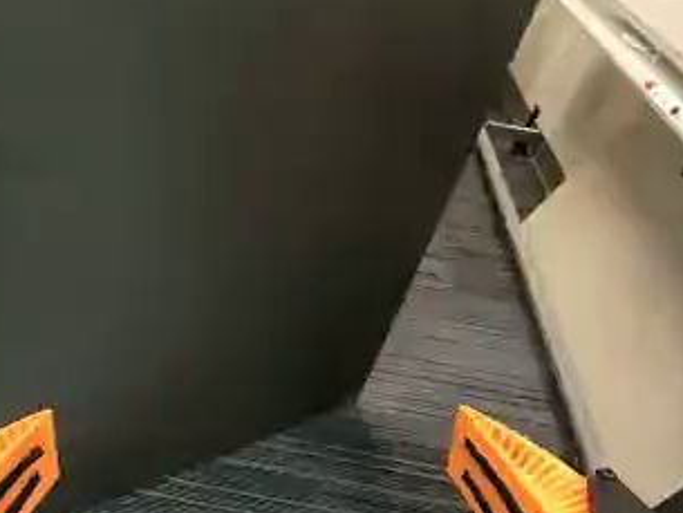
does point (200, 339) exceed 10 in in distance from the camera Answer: Yep.
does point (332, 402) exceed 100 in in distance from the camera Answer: Nope.
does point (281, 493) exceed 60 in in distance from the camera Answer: Nope.
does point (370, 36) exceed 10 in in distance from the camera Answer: Yep.
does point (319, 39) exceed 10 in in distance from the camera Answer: Yep.
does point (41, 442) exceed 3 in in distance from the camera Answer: Yep.
